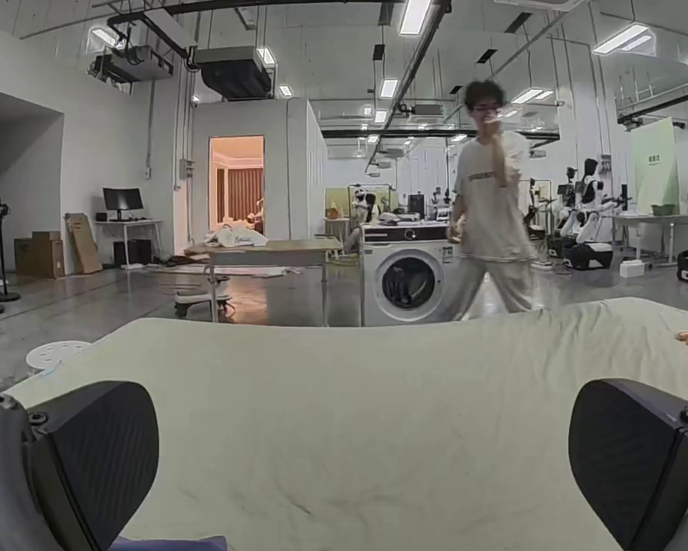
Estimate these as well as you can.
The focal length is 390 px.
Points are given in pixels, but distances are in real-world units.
Pixel (255, 162) and pixel (245, 84) sit about 170 cm from each other.
From where the picture was taken, pixel (669, 282) is about 349 cm away.
In the real scene, pixel (568, 315) and pixel (44, 313) are separated by 404 cm, point to point.
Of the pair pixel (255, 162) and pixel (44, 313), the one farther out is pixel (255, 162).
The z-distance from the camera to pixel (294, 101) is 701 cm.
Pixel (346, 177) sits 879 cm from the camera.
The distance separating pixel (346, 177) and pixel (294, 101) is roughly 235 cm.
From the viewpoint of this photo, pixel (568, 315) is 124 cm away.
